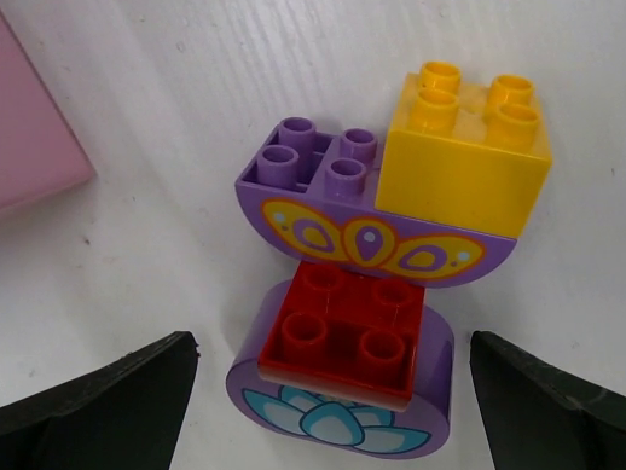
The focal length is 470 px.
the yellow brick at <467, 163> width, estimated	3.1 cm
the pink tray at <21, 154> camera distance	12.5 cm
the yellow brick at <467, 163> depth	9.1 cm
straight-line distance the pink tray at <21, 154> to the yellow brick at <467, 163>	11.6 cm
